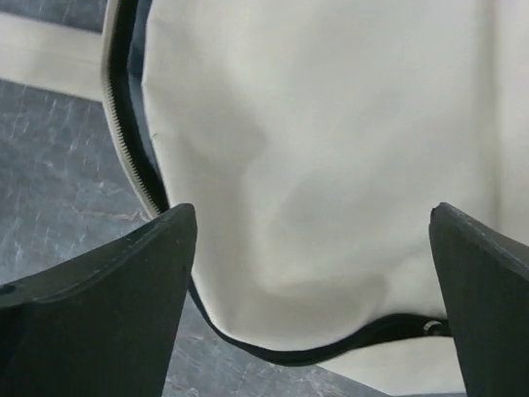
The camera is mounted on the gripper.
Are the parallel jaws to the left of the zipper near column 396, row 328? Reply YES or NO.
YES
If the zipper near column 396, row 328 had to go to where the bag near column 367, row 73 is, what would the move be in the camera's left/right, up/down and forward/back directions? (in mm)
19 mm to the left, then 134 mm up, then 27 mm back
